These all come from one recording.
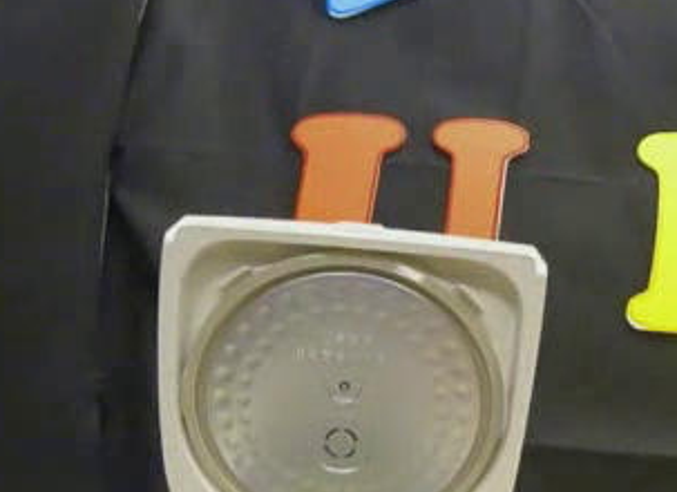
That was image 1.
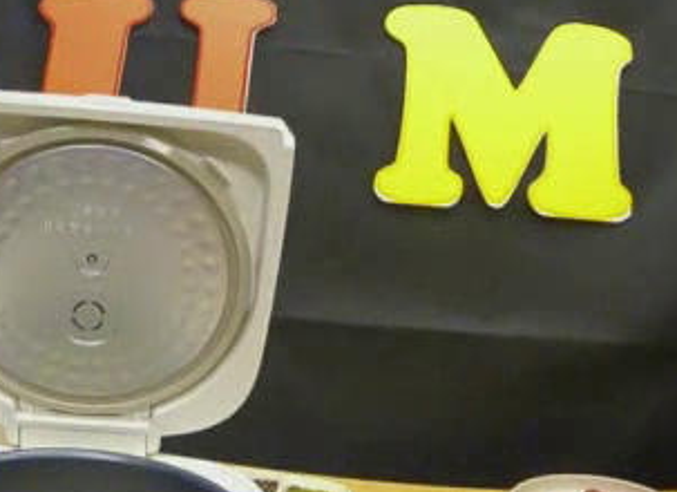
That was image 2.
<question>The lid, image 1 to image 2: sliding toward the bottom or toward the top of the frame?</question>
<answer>toward the top</answer>
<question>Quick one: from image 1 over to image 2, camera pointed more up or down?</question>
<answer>down</answer>
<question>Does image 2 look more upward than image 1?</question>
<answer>no</answer>
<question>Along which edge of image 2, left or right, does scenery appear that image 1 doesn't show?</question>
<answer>right</answer>
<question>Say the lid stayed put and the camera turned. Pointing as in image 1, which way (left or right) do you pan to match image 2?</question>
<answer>right</answer>
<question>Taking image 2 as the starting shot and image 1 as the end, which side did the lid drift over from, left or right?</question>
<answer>left</answer>
